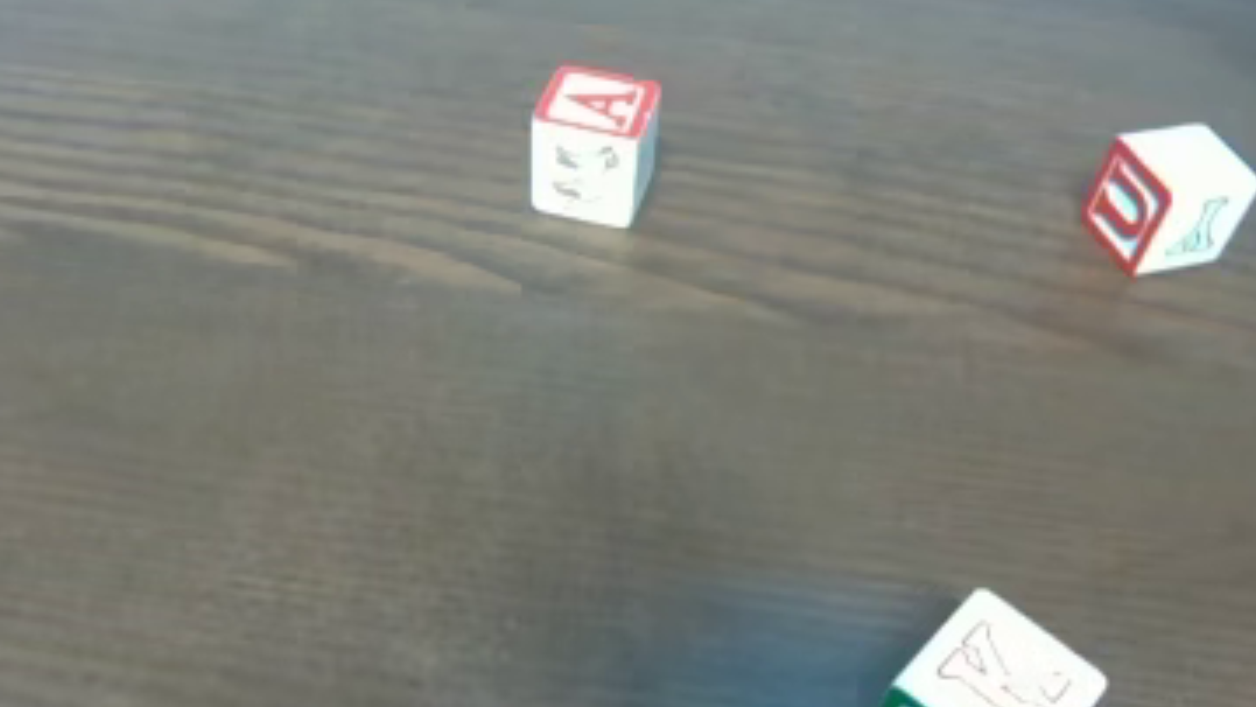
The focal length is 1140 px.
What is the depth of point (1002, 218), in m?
0.344
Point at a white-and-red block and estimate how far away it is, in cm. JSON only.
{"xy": [1173, 190], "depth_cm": 31.0}
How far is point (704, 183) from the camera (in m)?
0.342
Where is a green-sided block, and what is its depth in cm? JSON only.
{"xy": [995, 694], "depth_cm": 20.6}
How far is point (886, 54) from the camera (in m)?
0.398
